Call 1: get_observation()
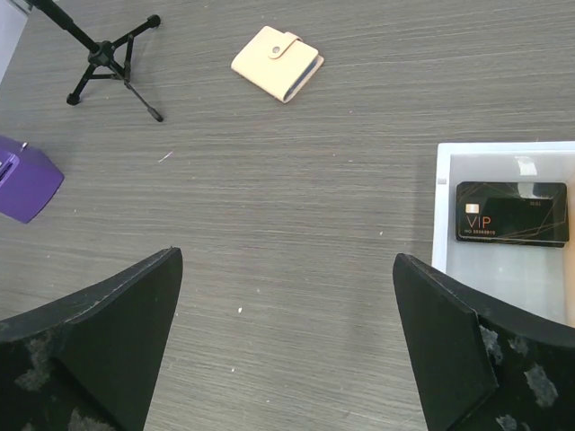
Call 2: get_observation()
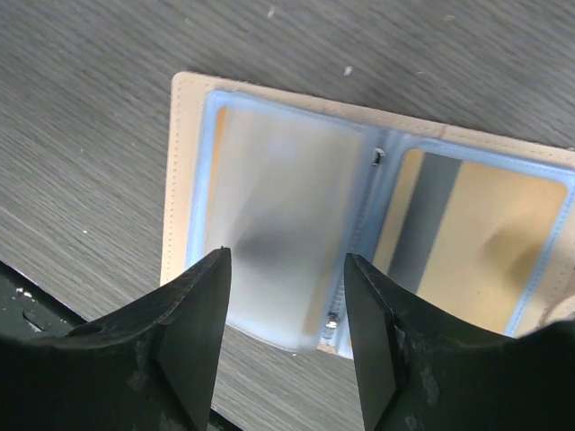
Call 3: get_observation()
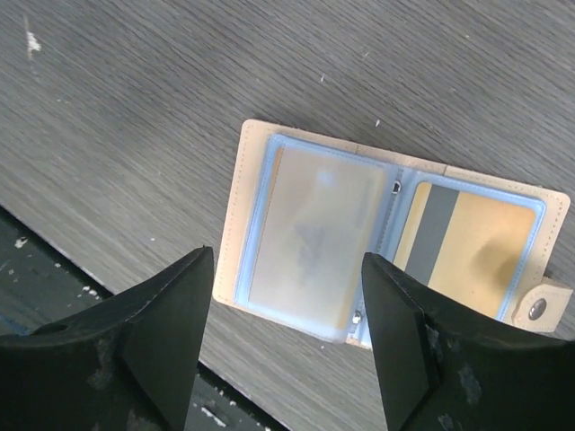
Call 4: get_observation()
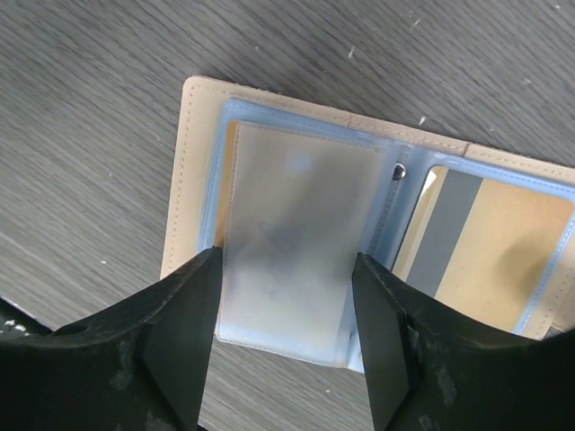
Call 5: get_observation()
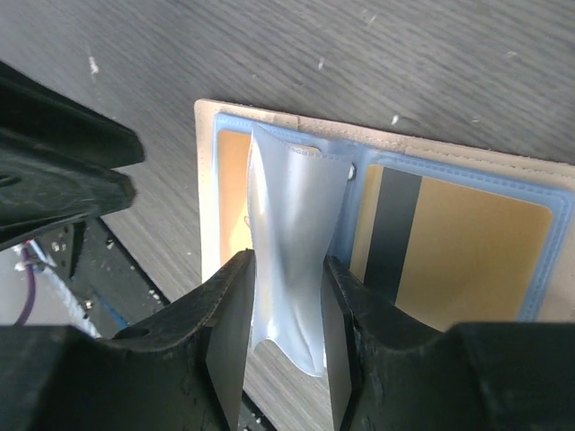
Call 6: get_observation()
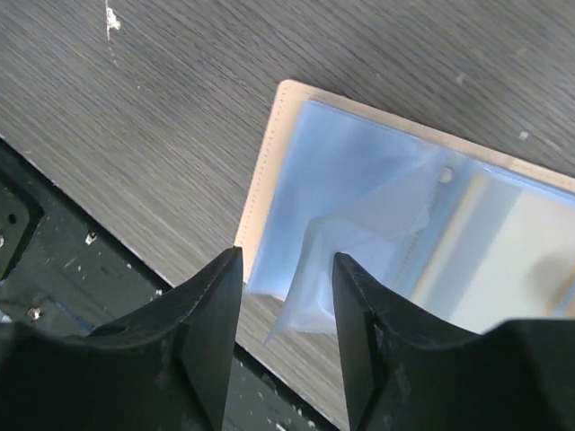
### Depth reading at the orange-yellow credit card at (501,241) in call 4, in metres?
0.142 m

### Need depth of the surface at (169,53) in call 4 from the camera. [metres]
0.139 m

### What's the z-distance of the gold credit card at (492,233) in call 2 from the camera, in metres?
0.136 m

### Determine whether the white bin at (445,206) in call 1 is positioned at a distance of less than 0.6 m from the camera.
yep

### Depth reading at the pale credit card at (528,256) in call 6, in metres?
0.160 m

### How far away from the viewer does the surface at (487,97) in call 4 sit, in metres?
0.134 m

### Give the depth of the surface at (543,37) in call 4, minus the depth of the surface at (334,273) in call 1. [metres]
-0.276 m

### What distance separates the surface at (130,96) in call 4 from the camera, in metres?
0.144 m

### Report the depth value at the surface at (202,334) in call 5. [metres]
0.073 m

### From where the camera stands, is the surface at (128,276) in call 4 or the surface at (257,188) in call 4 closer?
the surface at (257,188) in call 4

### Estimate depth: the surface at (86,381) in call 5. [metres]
0.037 m

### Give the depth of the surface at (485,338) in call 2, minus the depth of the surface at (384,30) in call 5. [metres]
-0.051 m

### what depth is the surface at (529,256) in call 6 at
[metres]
0.160 m

